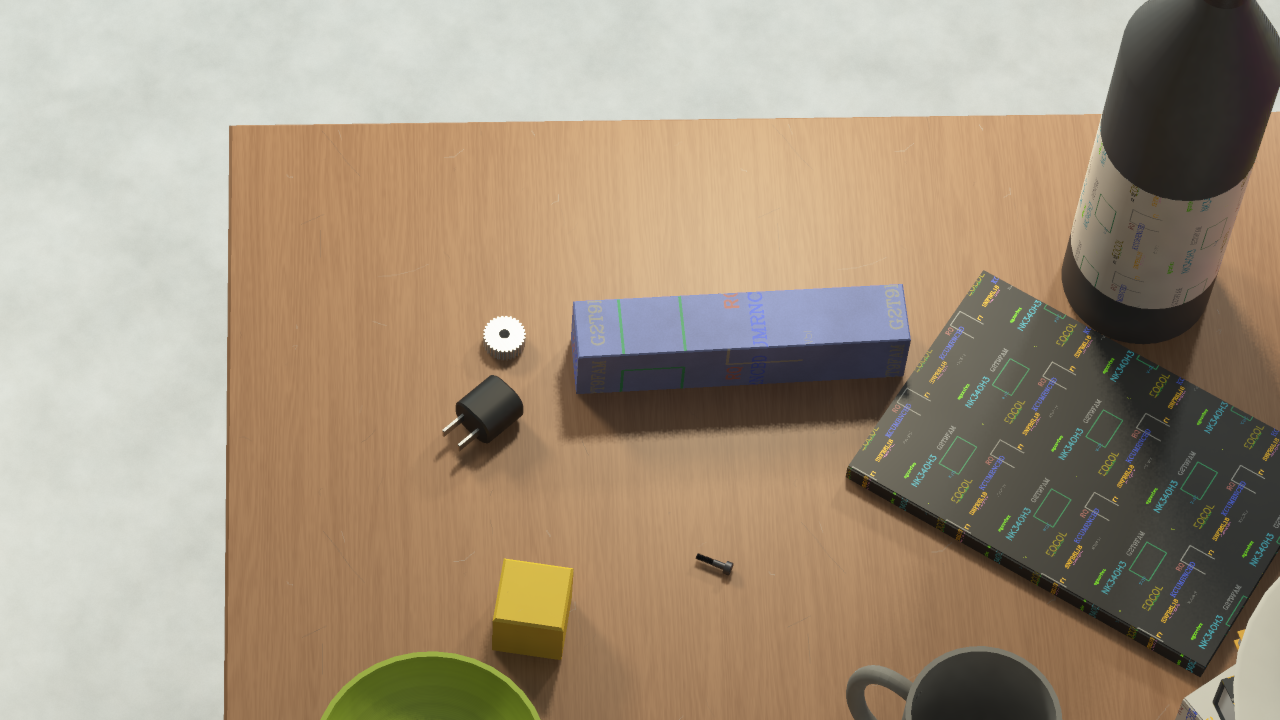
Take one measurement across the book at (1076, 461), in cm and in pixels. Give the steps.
Real size: about 22.9 cm
Endpoints: (914, 370), (1266, 569)
Size in pixels = sqrt((1266 - 914)^2 + (569 - 370)^2) = 404 px
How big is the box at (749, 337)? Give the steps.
Real size: about 19.1 cm
Endpoints: (572, 347), (908, 329)
Size in pixels = sqrt((908 - 572)^2 + (347 - 329)^2) = 336 px
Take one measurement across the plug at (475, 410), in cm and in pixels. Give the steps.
Real size: about 2.9 cm
Endpoints: (464, 396), (496, 435)
Size in pixels = sqrt((496 - 464)^2 + (435 - 396)^2) = 50 px
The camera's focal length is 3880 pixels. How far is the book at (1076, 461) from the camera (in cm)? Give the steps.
Depth = focal length * real size / size in pixels = 3880 * 22.9 / 404 = 219.9 cm
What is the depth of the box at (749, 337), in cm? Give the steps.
Depth = focal length * real size / size in pixels = 3880 * 19.1 / 336 = 220.6 cm
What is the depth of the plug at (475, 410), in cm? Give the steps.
Depth = focal length * real size / size in pixels = 3880 * 2.9 / 50 = 225.0 cm
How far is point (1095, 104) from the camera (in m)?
3.257
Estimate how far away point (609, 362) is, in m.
2.194
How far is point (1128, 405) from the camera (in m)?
2.221
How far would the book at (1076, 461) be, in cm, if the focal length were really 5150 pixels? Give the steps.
Depth = focal length * real size / size in pixels = 5150 * 22.9 / 404 = 291.9 cm
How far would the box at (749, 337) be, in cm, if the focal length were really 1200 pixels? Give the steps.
Depth = focal length * real size / size in pixels = 1200 * 19.1 / 336 = 68.2 cm
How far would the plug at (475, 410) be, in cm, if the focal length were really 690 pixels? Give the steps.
Depth = focal length * real size / size in pixels = 690 * 2.9 / 50 = 40.0 cm
